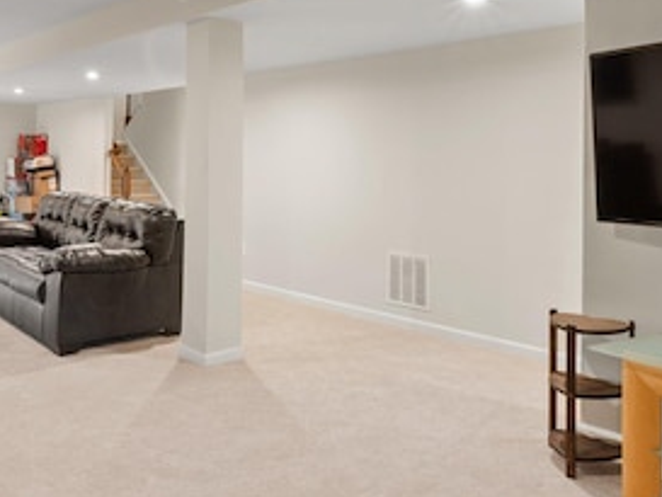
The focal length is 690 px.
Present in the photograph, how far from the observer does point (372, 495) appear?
111 inches

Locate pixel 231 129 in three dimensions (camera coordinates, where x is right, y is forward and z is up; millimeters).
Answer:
(-672, 4457, 795)

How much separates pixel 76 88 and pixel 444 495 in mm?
7094

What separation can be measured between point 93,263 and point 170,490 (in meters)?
2.21

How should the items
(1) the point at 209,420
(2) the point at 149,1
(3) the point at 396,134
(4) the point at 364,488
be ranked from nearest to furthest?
(4) the point at 364,488
(1) the point at 209,420
(2) the point at 149,1
(3) the point at 396,134

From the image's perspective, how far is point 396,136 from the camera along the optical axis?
18.6 ft

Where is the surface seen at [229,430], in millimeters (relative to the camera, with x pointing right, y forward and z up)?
(-508, 3403, -862)

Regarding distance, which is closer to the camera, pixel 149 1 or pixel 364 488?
pixel 364 488

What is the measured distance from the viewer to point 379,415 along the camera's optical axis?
369 centimetres

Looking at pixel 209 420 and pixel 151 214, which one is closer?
pixel 209 420

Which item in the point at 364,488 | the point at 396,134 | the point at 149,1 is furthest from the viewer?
the point at 396,134

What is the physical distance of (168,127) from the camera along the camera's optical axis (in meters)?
9.00

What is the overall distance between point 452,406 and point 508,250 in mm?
1498

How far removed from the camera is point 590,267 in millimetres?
3451

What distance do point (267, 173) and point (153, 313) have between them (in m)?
2.35

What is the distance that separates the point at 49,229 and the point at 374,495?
182 inches

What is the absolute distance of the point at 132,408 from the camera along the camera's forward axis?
3633 millimetres

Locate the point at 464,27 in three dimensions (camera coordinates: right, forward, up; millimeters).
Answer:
(880, 4591, 1494)

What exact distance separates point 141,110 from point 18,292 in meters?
5.03

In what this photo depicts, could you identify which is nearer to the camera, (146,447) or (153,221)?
(146,447)

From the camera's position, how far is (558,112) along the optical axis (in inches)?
182

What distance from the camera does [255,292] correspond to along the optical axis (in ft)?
23.0

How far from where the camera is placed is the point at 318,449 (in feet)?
10.6
